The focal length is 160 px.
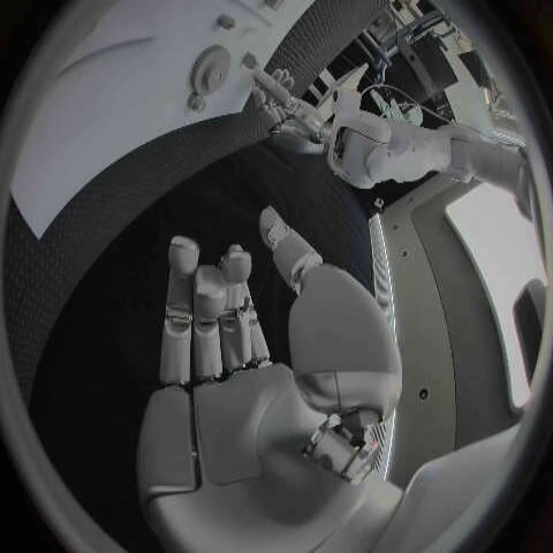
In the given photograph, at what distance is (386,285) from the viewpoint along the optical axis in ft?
6.006

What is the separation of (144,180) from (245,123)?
29.8cm

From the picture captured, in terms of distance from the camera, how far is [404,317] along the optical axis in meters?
1.458

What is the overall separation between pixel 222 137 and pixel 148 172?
0.206 m

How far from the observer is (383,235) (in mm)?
2341

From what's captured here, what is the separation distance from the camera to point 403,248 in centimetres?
184.3

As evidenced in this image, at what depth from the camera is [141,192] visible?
183mm

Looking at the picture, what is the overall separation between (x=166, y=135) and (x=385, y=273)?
2.539m

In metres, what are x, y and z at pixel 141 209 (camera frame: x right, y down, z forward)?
(-0.229, -0.094, 0.205)

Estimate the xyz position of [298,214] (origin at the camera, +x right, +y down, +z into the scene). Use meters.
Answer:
(0.232, -0.419, 1.284)

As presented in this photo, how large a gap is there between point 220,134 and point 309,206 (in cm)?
126.7

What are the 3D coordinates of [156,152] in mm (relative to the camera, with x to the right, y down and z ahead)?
(-171, -145, 163)

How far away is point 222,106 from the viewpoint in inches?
8.25

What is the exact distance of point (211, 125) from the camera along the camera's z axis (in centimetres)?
23.4

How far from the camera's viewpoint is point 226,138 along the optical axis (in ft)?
1.059

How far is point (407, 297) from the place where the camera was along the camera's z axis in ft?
5.006

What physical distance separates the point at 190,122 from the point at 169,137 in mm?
37
